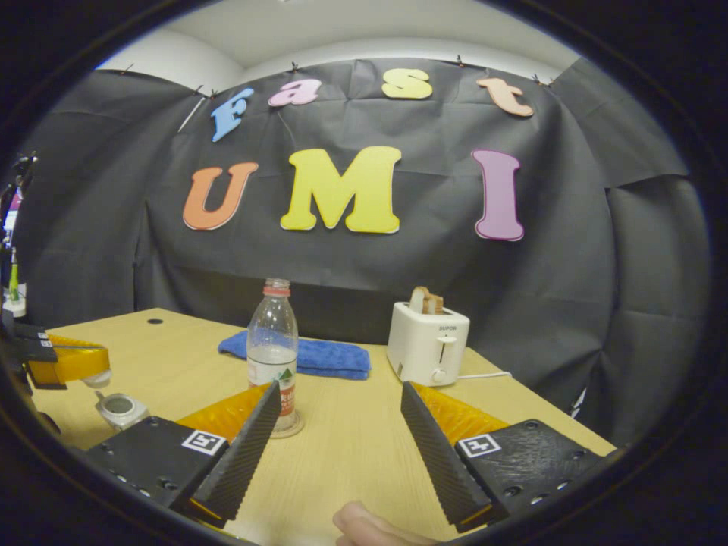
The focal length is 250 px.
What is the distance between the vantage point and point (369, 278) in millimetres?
637

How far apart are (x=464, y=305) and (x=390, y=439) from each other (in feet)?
1.49

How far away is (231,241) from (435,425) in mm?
804

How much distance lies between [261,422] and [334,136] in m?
0.83

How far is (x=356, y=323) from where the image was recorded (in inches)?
26.03

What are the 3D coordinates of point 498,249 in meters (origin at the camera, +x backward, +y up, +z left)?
(-0.568, 0.070, -0.353)

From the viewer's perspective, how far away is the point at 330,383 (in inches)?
16.68

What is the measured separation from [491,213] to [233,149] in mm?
967

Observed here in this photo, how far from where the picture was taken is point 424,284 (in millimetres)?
623

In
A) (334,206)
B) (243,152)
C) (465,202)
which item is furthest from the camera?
(243,152)

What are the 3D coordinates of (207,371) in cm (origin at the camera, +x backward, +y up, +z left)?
(-36.0, -21.5, 29.7)

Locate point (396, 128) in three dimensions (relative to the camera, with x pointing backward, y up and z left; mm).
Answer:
(-650, 525, -112)

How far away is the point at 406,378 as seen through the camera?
1.402 ft

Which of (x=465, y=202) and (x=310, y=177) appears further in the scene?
(x=310, y=177)

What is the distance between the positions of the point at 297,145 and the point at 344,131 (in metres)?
0.17

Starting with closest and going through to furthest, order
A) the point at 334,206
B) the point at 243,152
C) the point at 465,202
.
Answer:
the point at 465,202
the point at 334,206
the point at 243,152

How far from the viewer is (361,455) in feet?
0.72

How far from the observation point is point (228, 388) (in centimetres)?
31.8

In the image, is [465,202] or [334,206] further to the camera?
[334,206]

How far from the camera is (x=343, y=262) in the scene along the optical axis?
650 millimetres

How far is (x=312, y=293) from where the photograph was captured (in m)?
0.66

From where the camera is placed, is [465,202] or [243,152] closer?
[465,202]

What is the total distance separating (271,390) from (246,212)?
0.75 m
